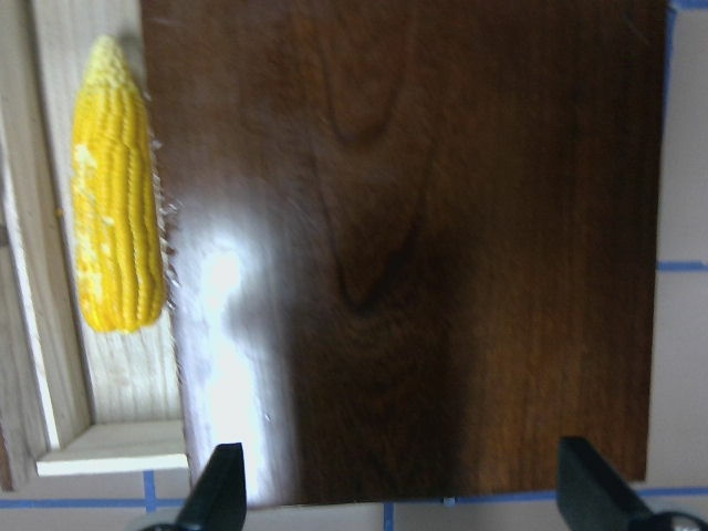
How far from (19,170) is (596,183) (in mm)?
342

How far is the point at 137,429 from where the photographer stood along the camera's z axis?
36.1 centimetres

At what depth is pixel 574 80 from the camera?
255mm

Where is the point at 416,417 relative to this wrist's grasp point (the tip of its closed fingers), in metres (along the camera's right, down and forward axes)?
(0.020, 0.025, 0.123)

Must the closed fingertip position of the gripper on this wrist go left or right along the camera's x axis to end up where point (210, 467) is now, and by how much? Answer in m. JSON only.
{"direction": "left", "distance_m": 0.049}

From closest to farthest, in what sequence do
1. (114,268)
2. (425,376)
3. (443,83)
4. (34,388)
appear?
(443,83)
(425,376)
(114,268)
(34,388)

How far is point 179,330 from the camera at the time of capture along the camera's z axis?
0.271m

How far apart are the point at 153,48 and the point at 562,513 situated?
0.257 m

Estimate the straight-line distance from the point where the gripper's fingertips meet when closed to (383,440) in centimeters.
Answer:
13.1

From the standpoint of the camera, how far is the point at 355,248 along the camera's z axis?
0.875ft

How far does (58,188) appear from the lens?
0.352m

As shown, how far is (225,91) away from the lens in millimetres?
252

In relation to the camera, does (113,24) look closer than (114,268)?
No

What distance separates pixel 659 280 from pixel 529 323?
29.4 centimetres

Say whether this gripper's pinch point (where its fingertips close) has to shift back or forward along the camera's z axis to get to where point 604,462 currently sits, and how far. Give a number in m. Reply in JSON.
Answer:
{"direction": "back", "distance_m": 0.033}

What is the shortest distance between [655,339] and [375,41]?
0.419m

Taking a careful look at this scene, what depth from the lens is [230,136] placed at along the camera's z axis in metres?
0.256

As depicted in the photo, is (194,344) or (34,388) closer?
(194,344)

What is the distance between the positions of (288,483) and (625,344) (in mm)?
201

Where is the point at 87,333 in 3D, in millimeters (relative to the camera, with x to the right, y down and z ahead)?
(-192, 47, 366)

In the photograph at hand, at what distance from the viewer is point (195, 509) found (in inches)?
4.40

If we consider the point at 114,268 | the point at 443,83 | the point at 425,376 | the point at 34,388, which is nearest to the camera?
the point at 443,83

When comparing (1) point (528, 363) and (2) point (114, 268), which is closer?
(1) point (528, 363)

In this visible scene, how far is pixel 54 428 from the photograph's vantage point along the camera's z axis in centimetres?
33.6

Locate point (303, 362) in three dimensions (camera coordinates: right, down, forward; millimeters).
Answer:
(-29, 51, 277)

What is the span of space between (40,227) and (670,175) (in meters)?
0.522

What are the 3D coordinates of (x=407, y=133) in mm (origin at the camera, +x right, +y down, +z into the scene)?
(25, -67, 258)
